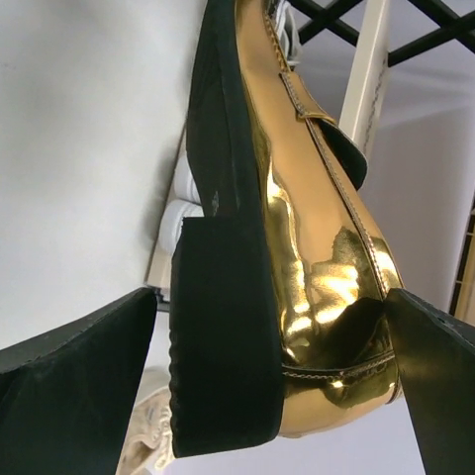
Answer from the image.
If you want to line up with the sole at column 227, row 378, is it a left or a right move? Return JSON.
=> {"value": "left"}
